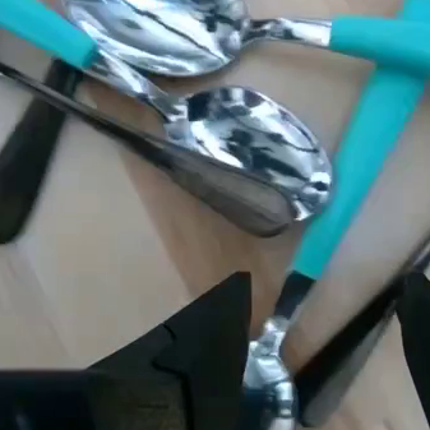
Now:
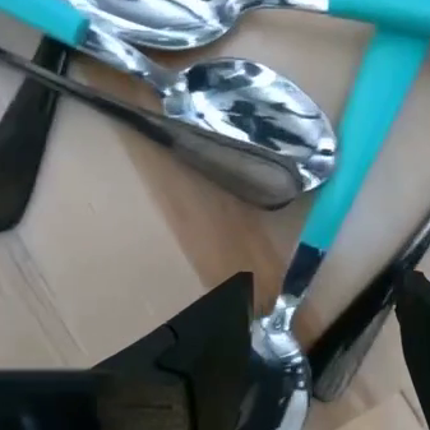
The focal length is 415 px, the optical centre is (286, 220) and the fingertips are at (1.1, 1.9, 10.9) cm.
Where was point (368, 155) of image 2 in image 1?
[361, 188]
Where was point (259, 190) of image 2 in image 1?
[255, 215]
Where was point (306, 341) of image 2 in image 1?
[294, 366]
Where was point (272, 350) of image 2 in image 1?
[258, 374]
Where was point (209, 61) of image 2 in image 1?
[211, 90]
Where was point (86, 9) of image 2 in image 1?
[96, 35]
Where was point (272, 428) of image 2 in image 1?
out of view
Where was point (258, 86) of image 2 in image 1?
[257, 116]
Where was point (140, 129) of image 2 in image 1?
[142, 151]
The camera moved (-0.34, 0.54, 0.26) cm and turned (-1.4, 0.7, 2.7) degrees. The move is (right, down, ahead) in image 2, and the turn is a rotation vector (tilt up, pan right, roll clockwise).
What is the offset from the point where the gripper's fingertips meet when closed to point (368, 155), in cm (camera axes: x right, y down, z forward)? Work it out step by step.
Same point in image 1: (361, 188)
Lens distortion: small
With the camera's turn undone = (361, 188) rotated by (1.4, -0.7, -2.7) degrees = (354, 174)
Parallax in y = 174 - 155 = 19 px
Pixels from centre = 174 - 220 = -46 px
Depth = (focal length * move down - pixels from centre * move ahead) / parallax = (415 * 0.54 - (-46) * 0.26) / 19 = (224.1 - (-11.96)) / 19 = 236.06 / 19 = 12.4 cm
Right of the camera = (x - centre x) * depth / focal length = (368 - 286) * 12.4 / 415 = 2.5 cm
Down from the camera = (y - centre y) * depth / focal length = (155 - 220) * 12.4 / 415 = -1.9 cm
Offset = (right, down, depth) - fingertips = (2.5, -1.9, 12.4) - (1.1, 1.9, 10.9) = (1.4, -3.8, 1.5) cm
If I closed now, would that point be between the fingertips? no
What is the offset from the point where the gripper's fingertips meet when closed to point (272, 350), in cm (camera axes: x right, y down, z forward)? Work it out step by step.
Same point in image 1: (258, 374)
Lens distortion: small
With the camera's turn undone = (258, 374) rotated by (1.4, -0.7, -2.7) degrees = (260, 364)
Parallax in y = 364 - 350 = 14 px
Pixels from centre = 364 - 220 = 144 px
Depth = (focal length * move down - pixels from centre * move ahead) / parallax = (415 * 0.54 - 144 * 0.26) / 14 = (224.1 - 37.44) / 14 = 186.66 / 14 = 13.3 cm
Right of the camera = (x - centre x) * depth / focal length = (272 - 286) * 13.3 / 415 = -0.4 cm
Down from the camera = (y - centre y) * depth / focal length = (350 - 220) * 13.3 / 415 = 4.2 cm
Offset = (right, down, depth) - fingertips = (-0.4, 4.2, 13.3) - (1.1, 1.9, 10.9) = (-1.5, 2.3, 2.4) cm
If I closed now, would that point be between the fingertips? no
